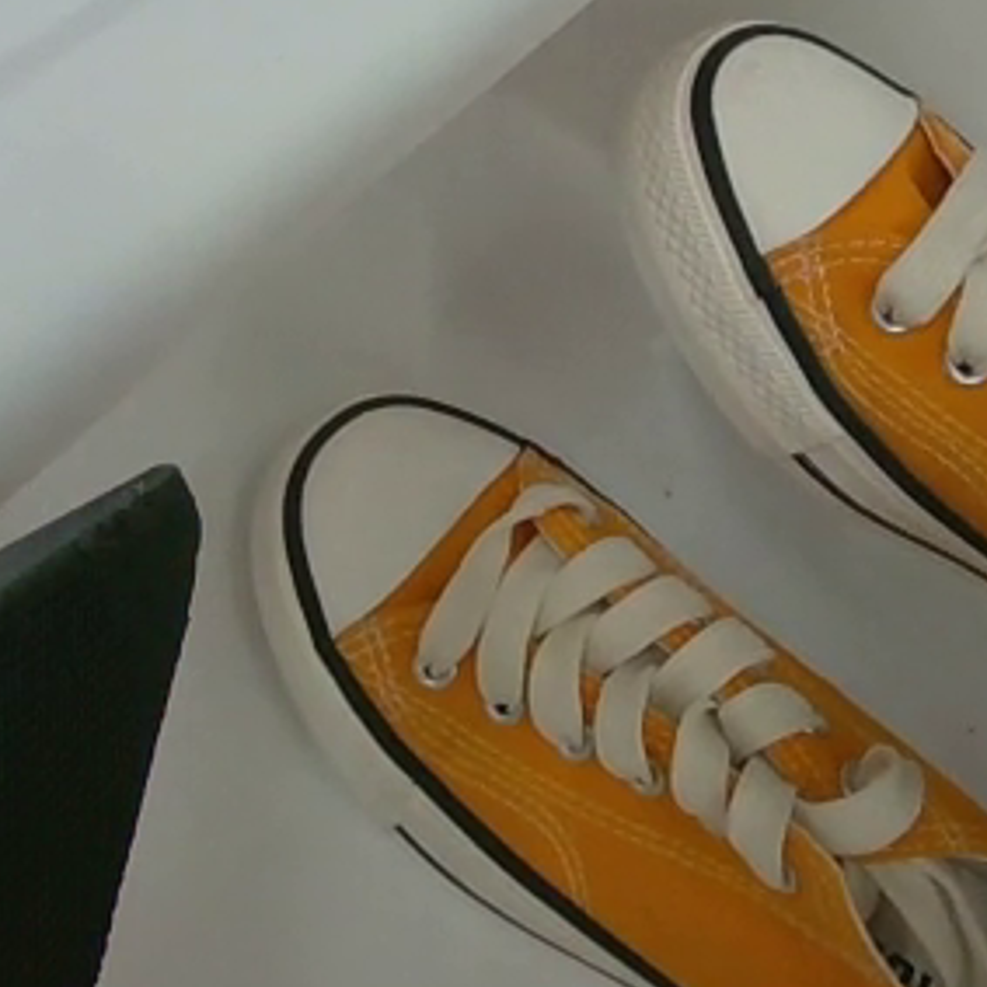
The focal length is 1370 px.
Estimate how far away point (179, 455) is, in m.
0.356
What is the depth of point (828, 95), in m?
0.283
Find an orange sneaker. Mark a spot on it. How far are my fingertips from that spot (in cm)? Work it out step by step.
Where the fingertips would meet: pixel (590, 489), depth ≈ 14.9 cm
Orange sneaker: pixel (528, 688), depth ≈ 28.9 cm
Ahead = object depth - fingertip depth = 28.9 - 14.9 = 14.0 cm
Right of the fingertips ≈ -1.5 cm
Down from the fingertips ≈ 6.0 cm
Straight-line distance = √(ahead² + right² + down²) = √(14.0² + (-1.5)² + 6.0²) = 15.3 cm
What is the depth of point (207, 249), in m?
0.175
